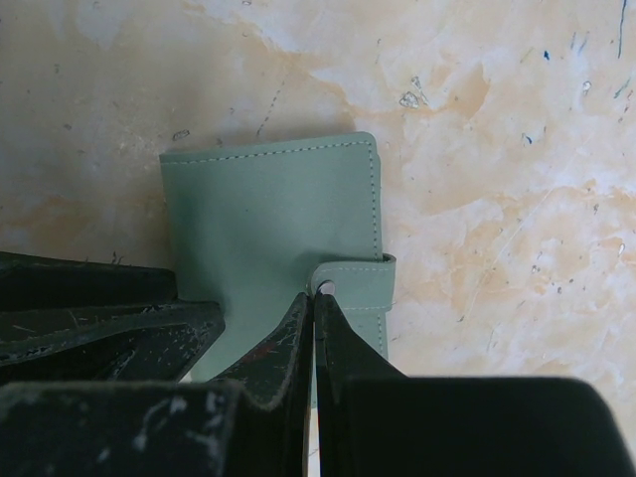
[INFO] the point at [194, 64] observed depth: 14.5 cm
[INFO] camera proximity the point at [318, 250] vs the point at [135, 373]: the point at [135, 373]
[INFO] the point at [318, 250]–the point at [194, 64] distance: 7.6 cm
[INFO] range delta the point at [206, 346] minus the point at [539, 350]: -7.5 cm
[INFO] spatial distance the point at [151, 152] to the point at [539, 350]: 20.2 cm
